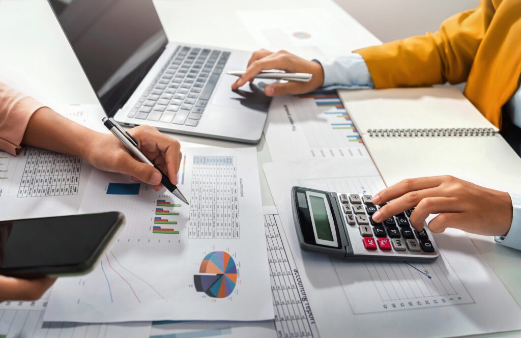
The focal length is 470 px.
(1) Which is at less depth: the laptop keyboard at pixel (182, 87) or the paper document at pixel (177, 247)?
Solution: paper document
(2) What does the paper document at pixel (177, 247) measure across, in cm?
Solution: 18.1
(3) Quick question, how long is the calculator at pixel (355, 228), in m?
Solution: 0.169
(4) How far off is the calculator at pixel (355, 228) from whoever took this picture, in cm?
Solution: 52.9
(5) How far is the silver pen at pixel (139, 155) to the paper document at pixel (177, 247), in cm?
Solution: 12.6
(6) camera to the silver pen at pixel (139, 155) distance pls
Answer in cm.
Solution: 55.9
